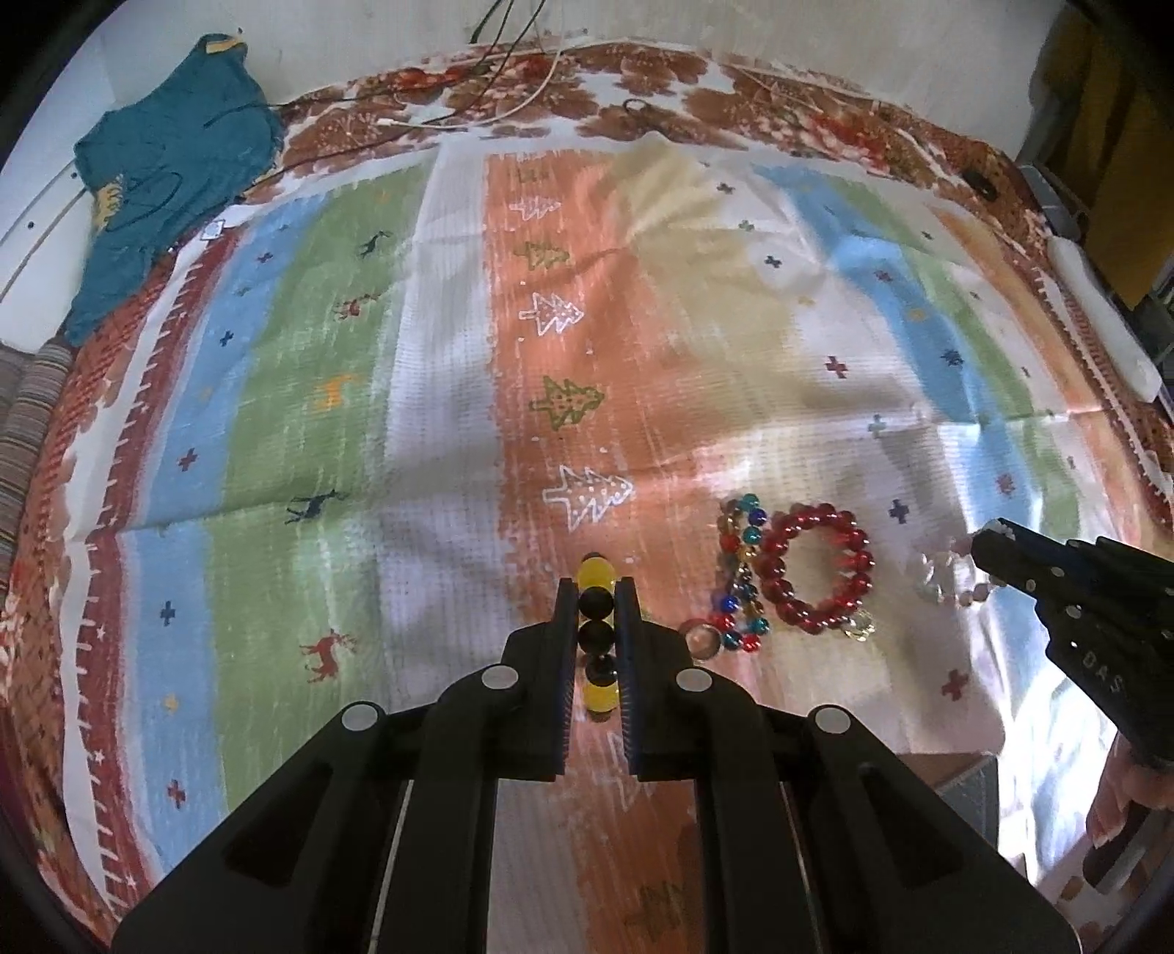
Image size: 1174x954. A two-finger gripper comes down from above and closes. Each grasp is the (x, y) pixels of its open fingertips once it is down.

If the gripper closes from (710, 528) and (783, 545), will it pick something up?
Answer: Yes

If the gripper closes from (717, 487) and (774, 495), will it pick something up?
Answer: No

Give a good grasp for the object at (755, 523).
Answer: [[717, 526], [776, 531]]

